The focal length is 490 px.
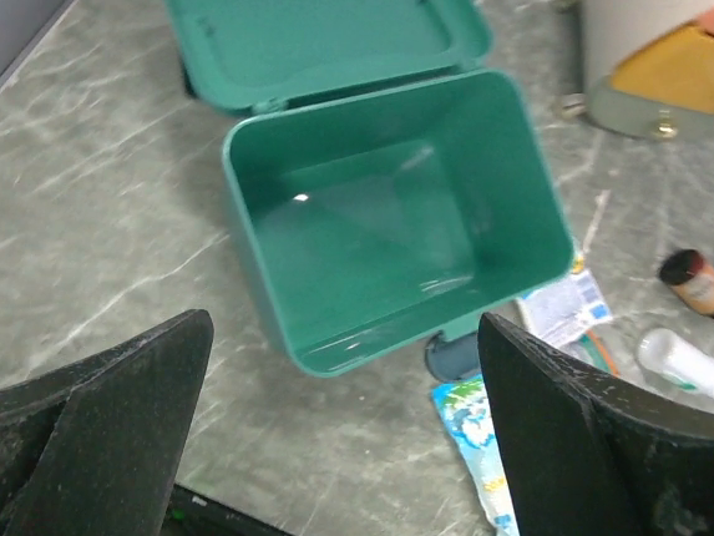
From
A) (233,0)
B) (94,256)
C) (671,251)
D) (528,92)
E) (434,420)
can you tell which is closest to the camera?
(233,0)

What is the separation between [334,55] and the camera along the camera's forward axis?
350 mm

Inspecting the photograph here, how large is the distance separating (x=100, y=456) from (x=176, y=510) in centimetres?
31.8

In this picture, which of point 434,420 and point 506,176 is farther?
point 434,420

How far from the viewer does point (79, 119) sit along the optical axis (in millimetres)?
368

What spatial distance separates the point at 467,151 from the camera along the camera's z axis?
1.357ft

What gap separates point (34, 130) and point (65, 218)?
70mm

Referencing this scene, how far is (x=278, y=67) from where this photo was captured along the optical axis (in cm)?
33.6

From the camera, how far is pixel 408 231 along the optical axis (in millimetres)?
439

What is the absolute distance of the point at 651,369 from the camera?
489 mm

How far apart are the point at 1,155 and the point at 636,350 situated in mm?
597

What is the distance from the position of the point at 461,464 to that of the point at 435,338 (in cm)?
17.7

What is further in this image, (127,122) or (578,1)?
(578,1)

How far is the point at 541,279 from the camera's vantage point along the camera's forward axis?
344 mm

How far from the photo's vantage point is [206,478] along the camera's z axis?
37.0 centimetres

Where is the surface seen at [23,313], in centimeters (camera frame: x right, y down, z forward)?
(-23.6, 3.2, 34.4)

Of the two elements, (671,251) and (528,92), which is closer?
(528,92)

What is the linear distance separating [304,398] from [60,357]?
182 millimetres

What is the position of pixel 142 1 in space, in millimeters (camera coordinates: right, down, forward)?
(-174, -216, 391)

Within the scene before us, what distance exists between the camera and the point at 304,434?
395mm

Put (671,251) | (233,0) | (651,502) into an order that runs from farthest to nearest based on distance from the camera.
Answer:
(671,251) → (233,0) → (651,502)

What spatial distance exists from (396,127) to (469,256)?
14.1cm

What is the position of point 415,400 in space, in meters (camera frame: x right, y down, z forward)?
(0.051, 0.116, 0.427)
